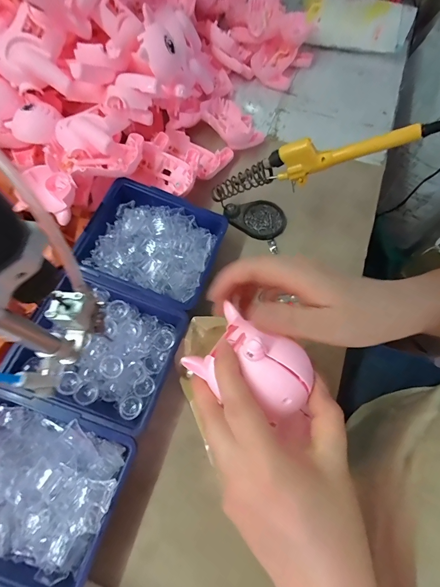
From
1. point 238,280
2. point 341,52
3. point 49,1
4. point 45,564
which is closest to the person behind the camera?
point 238,280

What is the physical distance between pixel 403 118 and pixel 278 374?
84.9 cm

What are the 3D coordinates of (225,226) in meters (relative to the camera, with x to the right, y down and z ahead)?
(0.008, -0.090, 0.392)

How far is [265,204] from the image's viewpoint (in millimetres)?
468

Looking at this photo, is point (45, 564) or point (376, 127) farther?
point (376, 127)

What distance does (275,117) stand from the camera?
0.54 meters

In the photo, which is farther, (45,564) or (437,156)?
(437,156)

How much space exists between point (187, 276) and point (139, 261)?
64mm

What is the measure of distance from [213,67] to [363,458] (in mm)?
673

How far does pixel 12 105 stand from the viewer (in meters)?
0.38

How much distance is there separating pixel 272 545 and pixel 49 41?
1.815ft

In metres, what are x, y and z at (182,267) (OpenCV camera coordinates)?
(-0.050, -0.035, 0.391)

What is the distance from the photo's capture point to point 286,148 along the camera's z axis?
34.2cm

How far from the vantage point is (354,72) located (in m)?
0.57

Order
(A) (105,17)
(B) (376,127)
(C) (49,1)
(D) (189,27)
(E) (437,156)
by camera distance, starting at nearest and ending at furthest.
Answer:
(C) (49,1) < (A) (105,17) < (D) (189,27) < (B) (376,127) < (E) (437,156)

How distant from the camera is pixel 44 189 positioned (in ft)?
1.23

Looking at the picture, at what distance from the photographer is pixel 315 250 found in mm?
455

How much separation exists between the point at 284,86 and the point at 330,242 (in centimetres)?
33.2

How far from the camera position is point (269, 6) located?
566mm

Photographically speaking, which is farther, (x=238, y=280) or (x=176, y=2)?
(x=176, y=2)

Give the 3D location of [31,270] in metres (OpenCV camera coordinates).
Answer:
(-0.084, -0.010, 0.131)

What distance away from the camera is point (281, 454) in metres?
0.16

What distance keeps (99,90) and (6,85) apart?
108 millimetres
